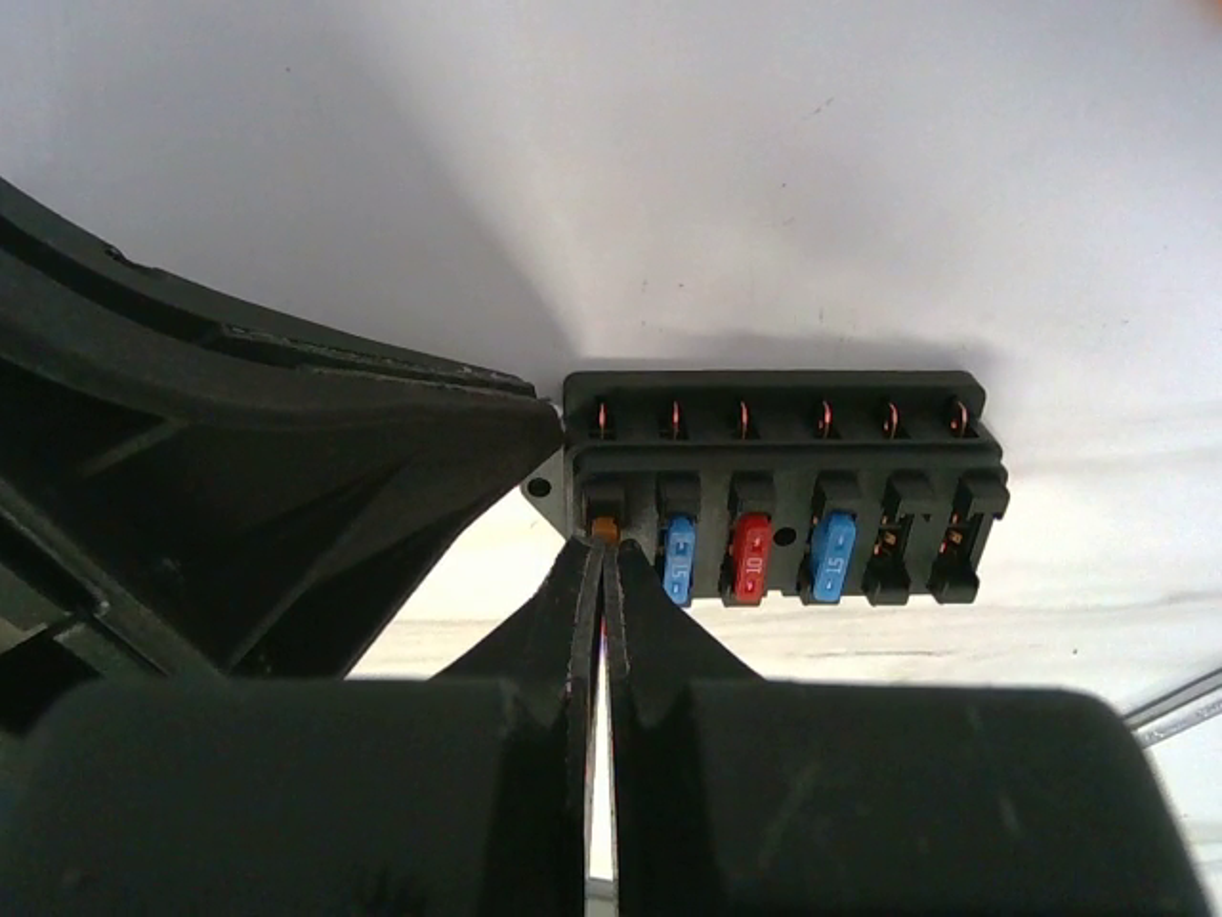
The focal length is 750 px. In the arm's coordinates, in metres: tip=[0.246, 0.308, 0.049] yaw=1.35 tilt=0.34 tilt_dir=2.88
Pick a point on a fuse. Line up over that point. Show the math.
Fuse: at (753, 530)
Spot straight below the gripper: (588, 526)
Gap right in the image ≈ 0.033 m
Gap up in the image ≈ 0.005 m
Image right, in the arm's axes = (cos(yaw), sin(yaw)) = (cos(1.35), sin(1.35)) = (0.219, 0.976)
Image up, in the arm's axes = (-sin(yaw), cos(yaw)) = (-0.976, 0.219)
Move = gap right × image right + gap up × image up = 0.033 × (0.219, 0.976) + 0.005 × (-0.976, 0.219) = (0.002, 0.033) m
Goal = tip + move = (0.246, 0.308) + (0.002, 0.033) = (0.248, 0.341) m
Length of the move = √(0.002² + 0.033²) = 0.033 m
Lined up already (within 0.02 m)? 0.033 ≥ 0.02, so no
